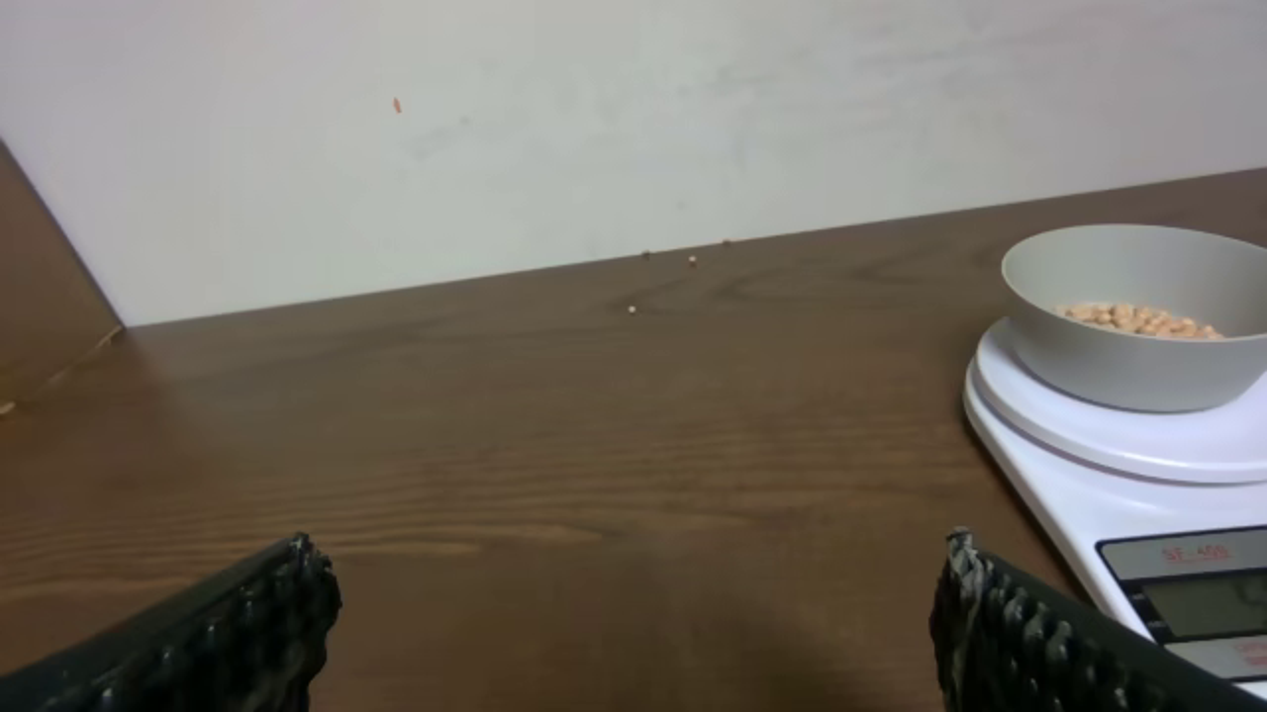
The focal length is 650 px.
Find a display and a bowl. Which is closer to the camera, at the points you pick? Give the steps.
Display: at (1208, 606), depth ≈ 22.6 cm
Bowl: at (1190, 273), depth ≈ 32.2 cm
Depths: 22.6 < 32.2
Closer to the camera: display
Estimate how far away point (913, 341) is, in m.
0.42
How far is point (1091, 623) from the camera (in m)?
0.07
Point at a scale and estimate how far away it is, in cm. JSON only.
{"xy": [1141, 483], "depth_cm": 26.8}
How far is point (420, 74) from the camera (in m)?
0.53
